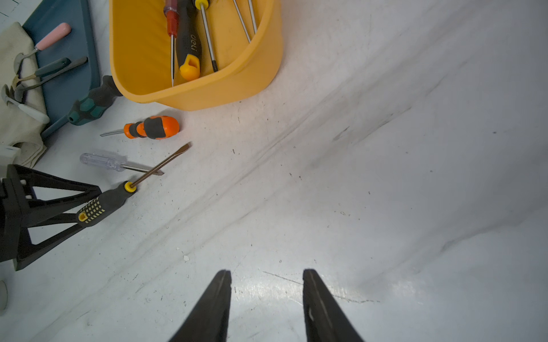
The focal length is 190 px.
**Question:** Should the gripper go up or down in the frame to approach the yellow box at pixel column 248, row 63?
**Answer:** up

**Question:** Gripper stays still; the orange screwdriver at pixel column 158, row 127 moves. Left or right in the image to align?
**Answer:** right

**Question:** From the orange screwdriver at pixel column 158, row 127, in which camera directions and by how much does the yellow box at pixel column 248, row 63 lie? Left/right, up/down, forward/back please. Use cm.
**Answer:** right: 11; up: 2; back: 8

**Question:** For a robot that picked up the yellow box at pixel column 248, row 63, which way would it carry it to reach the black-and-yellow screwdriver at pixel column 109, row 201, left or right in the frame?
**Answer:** left

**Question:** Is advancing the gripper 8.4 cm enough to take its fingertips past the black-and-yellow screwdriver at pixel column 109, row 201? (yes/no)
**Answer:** no

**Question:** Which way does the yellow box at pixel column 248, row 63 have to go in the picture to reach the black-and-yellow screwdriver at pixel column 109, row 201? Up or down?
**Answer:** down

